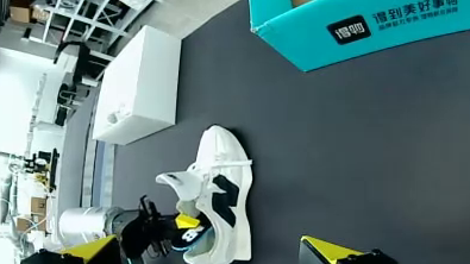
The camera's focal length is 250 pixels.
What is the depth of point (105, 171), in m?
1.135
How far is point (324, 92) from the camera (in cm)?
39.3
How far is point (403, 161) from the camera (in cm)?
27.8
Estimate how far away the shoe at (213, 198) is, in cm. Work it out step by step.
Physical size ≈ 14.4 cm
Edge pixels: (178, 211), (250, 186)
Size in the image = √((250 − 178)² + (211 − 186)²) = 76 px
Distance from the camera = focal length × physical size ÷ size in the image = 250 × 14.4 ÷ 76 = 47.4 cm
